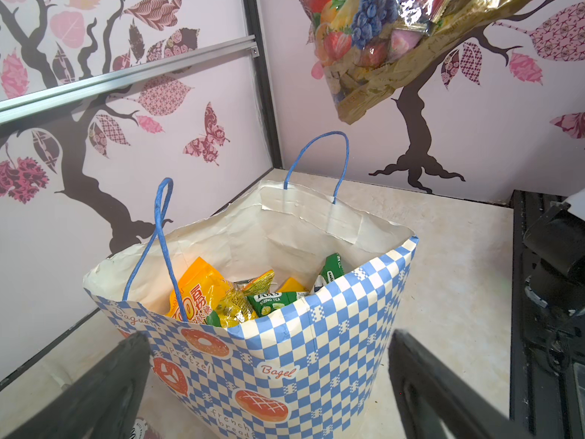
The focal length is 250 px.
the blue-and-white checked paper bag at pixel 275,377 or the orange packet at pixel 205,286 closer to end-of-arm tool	The blue-and-white checked paper bag.
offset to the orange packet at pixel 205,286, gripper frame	Left 3.1 inches; down 6.3 inches; forward 7.8 inches.
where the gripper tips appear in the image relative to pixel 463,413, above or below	Above.
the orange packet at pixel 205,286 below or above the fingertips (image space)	Above.
